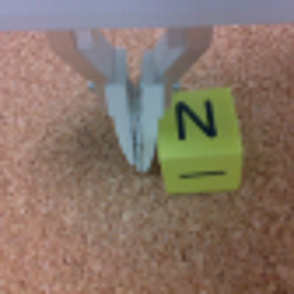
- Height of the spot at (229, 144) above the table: 3.5 cm
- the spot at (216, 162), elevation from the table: 2.8 cm
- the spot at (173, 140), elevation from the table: 3.5 cm
